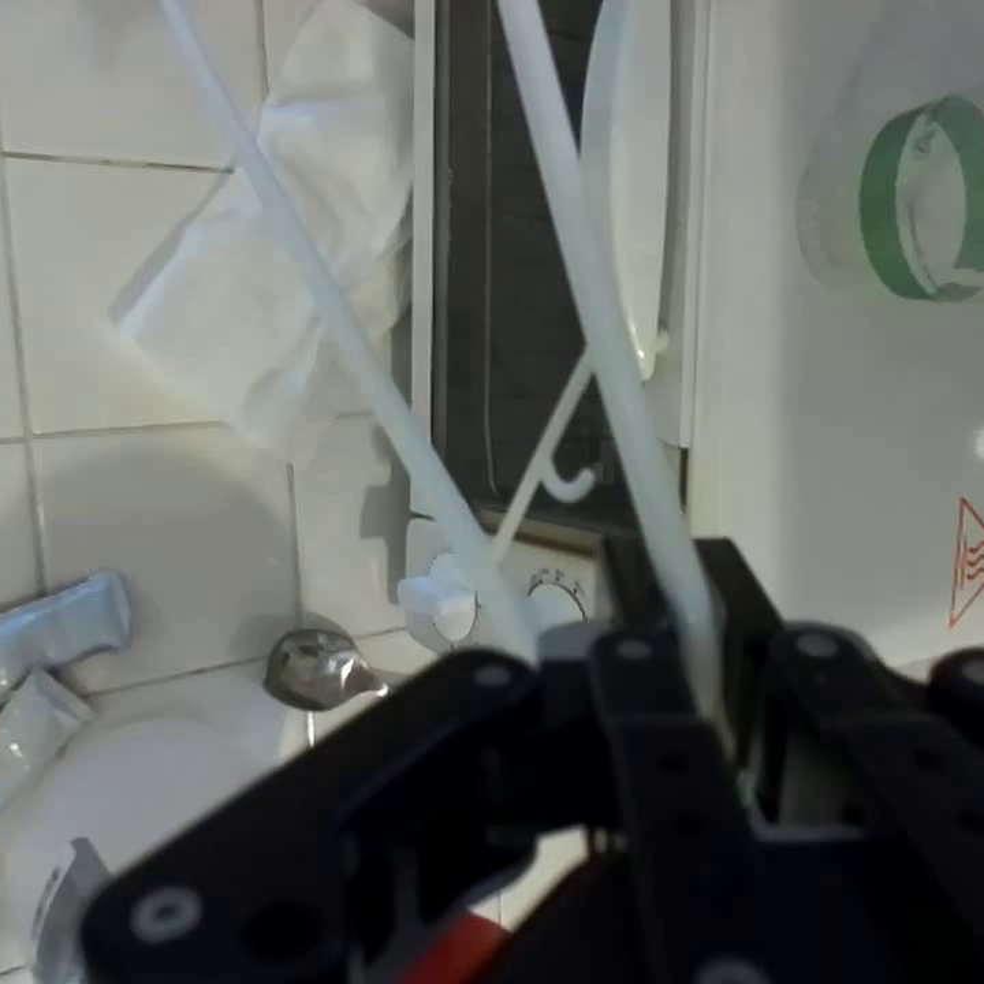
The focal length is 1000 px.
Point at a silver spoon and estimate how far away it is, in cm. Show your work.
Location: (316, 666)
Edge pixels: (300, 709), (354, 640)
Size in the image = √((354 − 300)² + (709 − 640)²) = 88 px
True size ≈ 4.1 cm
Distance from the camera = focal length × true size / size in the image = 1000 × 4.1 / 88 = 46.6 cm
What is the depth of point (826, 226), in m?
0.340
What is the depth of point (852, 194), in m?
0.329
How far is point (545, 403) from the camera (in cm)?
41.0
